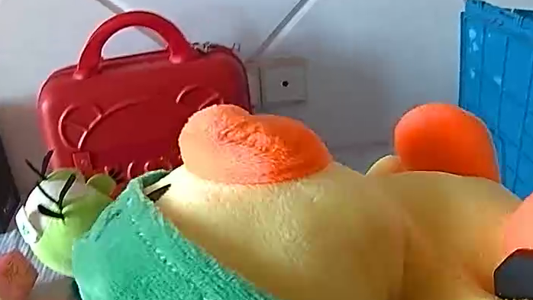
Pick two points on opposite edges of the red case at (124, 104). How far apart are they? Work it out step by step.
Physical span ≈ 24.6 cm
Endpoints: (53, 159), (200, 48)
Span in pixels = sqrt((200 - 53)^2 + (159 - 48)^2) = 184 px
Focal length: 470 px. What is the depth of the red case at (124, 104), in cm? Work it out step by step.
Distance from the camera = focal length * physical span / span in pixels = 470 * 24.6 / 184 = 62.8 cm
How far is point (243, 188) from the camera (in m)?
0.119
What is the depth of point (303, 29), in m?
0.726
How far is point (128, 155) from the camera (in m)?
0.616
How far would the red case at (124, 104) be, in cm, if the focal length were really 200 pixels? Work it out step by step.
Distance from the camera = focal length * physical span / span in pixels = 200 * 24.6 / 184 = 26.7 cm
